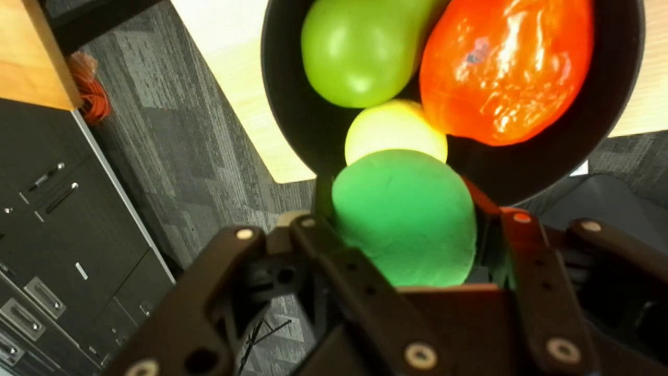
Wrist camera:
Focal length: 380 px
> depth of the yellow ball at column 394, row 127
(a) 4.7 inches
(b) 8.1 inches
b
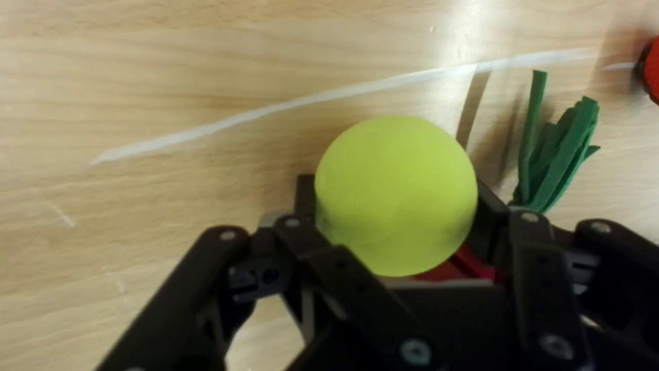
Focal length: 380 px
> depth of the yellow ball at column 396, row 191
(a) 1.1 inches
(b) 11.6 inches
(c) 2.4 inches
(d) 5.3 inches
d
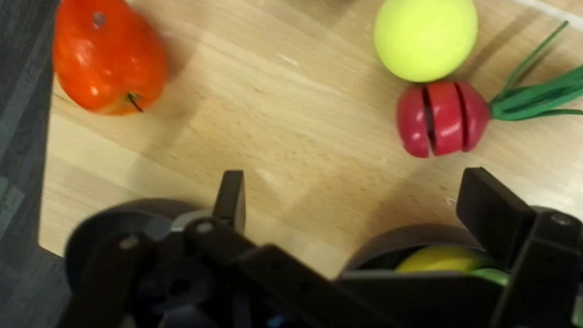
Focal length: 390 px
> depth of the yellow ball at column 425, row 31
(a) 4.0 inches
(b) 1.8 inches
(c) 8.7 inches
c
